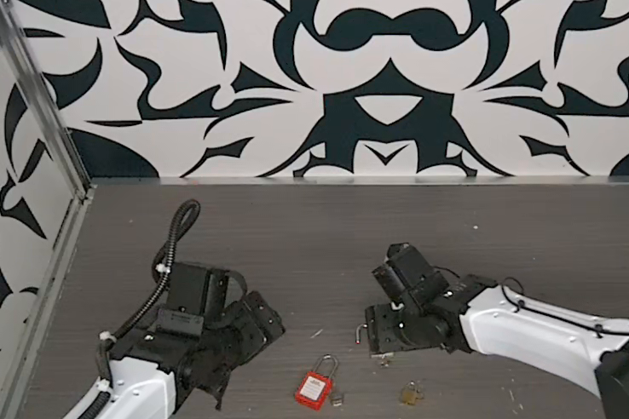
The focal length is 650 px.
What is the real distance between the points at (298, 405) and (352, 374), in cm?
9.5
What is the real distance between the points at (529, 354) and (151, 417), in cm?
36.1
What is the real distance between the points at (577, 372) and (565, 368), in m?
0.01
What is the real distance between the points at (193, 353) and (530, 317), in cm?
33.2
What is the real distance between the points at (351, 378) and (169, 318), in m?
0.38
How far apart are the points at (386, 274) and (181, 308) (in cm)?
24.7
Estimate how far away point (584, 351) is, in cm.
56.4
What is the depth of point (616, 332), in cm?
56.7
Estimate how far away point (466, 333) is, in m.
0.69
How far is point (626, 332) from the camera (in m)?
0.56
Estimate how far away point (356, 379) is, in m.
0.97
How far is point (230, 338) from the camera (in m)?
0.76
